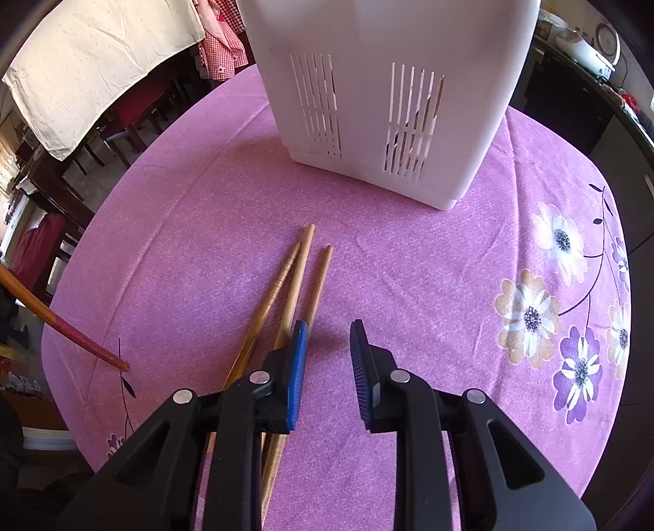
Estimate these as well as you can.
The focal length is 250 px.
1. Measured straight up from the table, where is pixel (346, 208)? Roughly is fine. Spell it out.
Zero centimetres.
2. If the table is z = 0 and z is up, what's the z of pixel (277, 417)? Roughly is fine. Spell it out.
Six centimetres.
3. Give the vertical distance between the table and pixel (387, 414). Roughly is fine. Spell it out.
Six centimetres.
